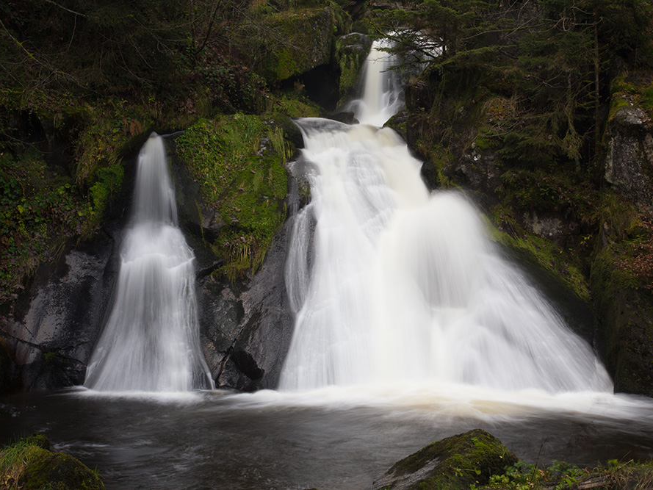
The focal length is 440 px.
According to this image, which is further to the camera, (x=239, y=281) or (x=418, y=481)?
(x=239, y=281)

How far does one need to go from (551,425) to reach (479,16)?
10.2 metres

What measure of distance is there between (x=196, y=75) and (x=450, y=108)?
268 inches

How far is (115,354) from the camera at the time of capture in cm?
794

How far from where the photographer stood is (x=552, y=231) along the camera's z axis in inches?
365

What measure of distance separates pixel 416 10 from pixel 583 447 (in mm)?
10590

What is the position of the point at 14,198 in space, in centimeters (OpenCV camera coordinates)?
(-591, -88, 823)

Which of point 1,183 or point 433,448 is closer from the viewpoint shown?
point 433,448

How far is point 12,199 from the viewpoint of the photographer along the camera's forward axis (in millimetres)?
8194

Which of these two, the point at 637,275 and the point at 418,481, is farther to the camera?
the point at 637,275

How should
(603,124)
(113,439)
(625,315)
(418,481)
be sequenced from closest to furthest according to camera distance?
(418,481) < (113,439) < (625,315) < (603,124)

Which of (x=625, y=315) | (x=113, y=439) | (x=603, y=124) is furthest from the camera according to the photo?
(x=603, y=124)

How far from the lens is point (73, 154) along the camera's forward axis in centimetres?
911

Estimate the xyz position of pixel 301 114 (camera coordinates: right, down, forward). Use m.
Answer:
(-0.92, -4.77, 15.91)

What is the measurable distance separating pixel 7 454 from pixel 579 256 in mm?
9526

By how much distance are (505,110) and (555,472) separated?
8.74m

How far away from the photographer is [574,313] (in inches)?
319

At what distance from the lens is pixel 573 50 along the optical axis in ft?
29.6

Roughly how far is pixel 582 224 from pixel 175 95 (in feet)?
31.6

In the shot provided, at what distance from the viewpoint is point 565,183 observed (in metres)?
9.25

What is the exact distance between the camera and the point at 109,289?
27.8 ft

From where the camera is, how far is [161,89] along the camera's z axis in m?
10.4

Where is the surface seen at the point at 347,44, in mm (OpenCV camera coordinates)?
(909, -8609, 18720)
